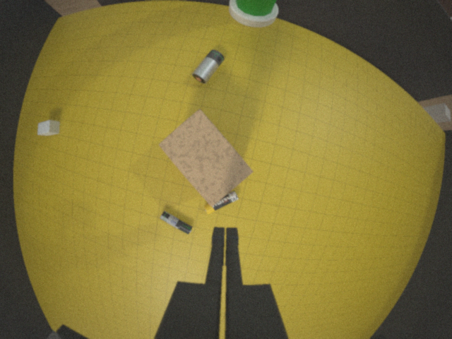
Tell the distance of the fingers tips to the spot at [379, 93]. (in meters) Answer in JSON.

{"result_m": 0.421}

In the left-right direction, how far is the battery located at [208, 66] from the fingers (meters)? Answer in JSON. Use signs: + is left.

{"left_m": 0.025}

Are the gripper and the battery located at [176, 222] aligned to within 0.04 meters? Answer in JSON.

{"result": false}

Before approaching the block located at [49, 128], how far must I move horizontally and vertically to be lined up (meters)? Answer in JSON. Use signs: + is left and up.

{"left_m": 0.324, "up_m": 0.133}

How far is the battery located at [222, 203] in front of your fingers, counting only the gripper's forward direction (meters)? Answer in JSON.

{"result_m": 0.112}

